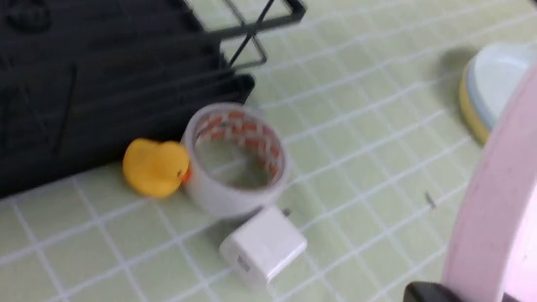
Ignoring how they appear in the image, which is bigger: the white charger block at x=268, y=242 or the white tape roll? The white tape roll.
Hey, in this wrist-cam shot, is the white tape roll down or up from the white charger block at x=268, y=242? Up.
